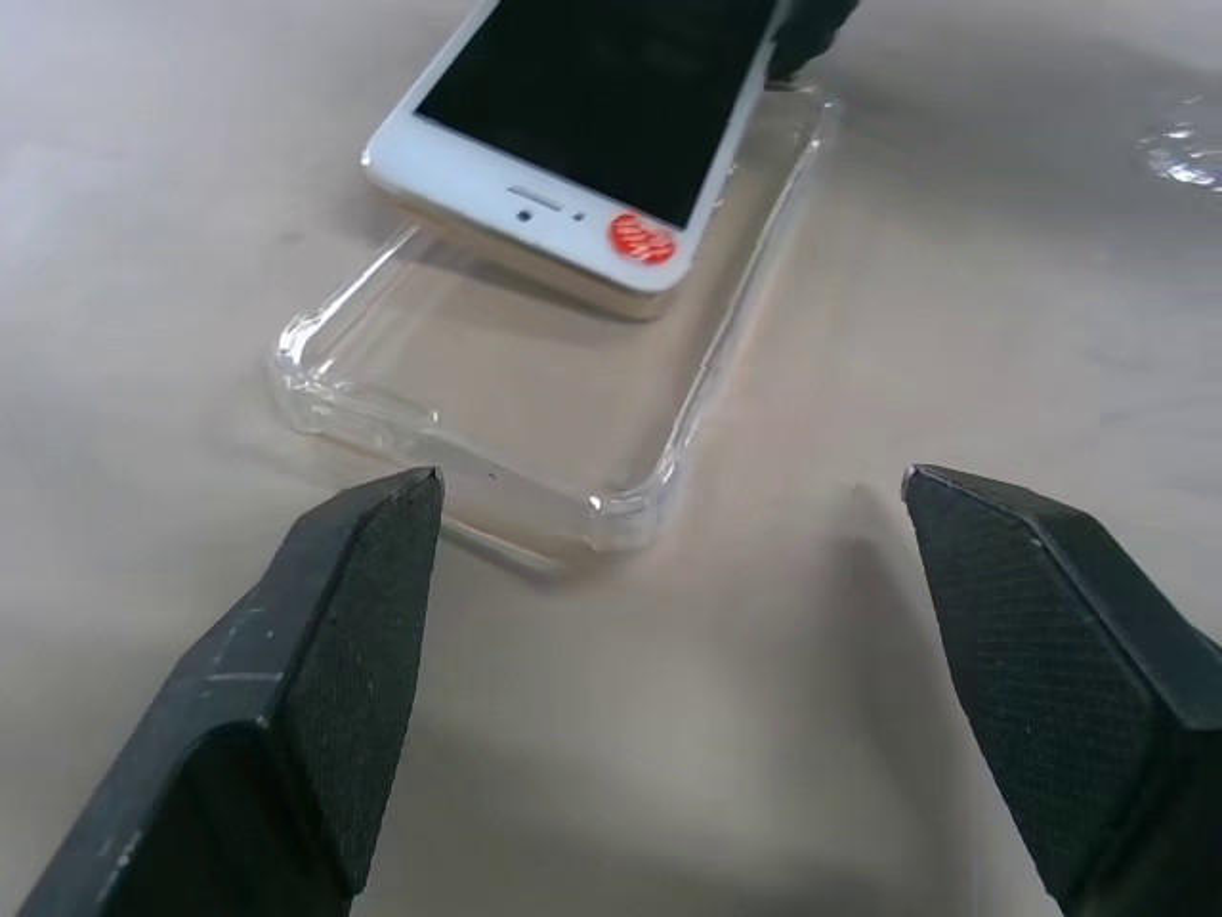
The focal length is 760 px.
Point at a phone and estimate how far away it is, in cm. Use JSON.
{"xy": [569, 132], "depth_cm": 13.2}
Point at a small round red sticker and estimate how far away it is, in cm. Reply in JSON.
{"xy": [646, 243], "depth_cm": 12.3}
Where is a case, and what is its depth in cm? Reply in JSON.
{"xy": [558, 411], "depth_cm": 11.9}
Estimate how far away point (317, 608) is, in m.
0.063
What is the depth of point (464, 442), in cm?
11.3
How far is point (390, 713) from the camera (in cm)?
7.6
